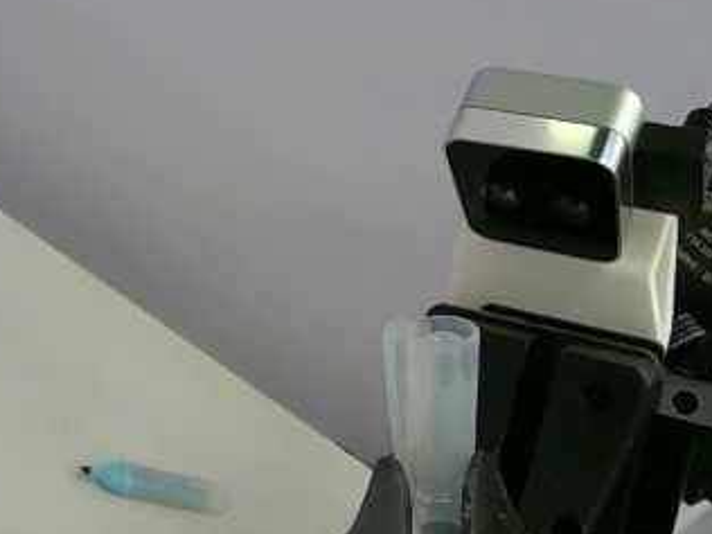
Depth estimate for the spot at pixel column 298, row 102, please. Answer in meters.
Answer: That's 0.770 meters.
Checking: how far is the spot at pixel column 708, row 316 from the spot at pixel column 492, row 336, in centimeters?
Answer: Best guess: 9.5 centimeters.
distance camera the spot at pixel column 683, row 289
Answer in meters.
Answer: Its depth is about 0.268 meters.
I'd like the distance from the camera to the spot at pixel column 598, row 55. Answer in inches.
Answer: Approximately 27.8 inches.
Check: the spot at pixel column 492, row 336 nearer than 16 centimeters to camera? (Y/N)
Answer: N
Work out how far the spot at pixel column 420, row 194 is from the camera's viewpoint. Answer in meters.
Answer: 0.767 meters.
